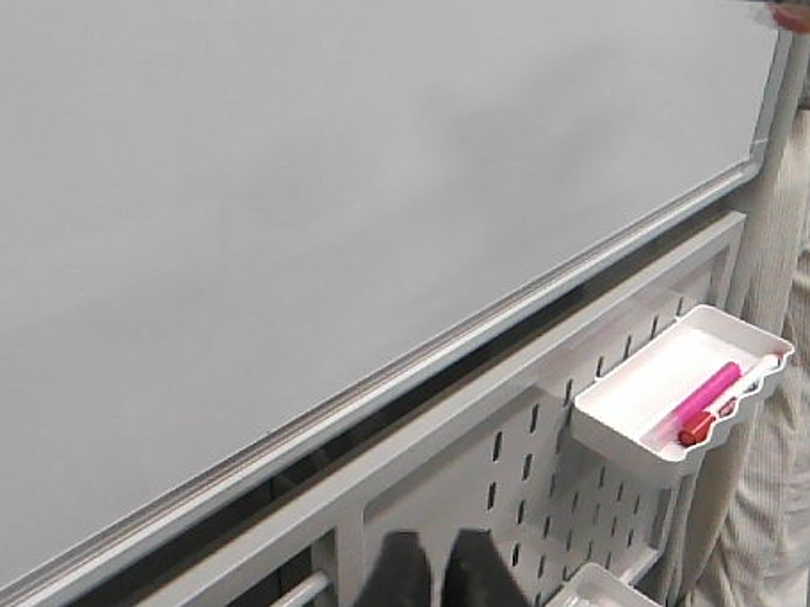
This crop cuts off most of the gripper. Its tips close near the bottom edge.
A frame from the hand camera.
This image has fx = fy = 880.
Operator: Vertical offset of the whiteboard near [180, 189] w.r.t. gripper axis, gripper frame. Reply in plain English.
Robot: In tool coordinates, the vertical delta from the gripper's pointing axis to the whiteboard is 20mm up.
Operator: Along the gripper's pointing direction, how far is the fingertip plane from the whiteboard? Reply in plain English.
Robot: Looking down the gripper's axis, the fingertips are behind the whiteboard by 186mm.
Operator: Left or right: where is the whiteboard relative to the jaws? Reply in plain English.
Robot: Compared with the jaws, the whiteboard is off to the left.
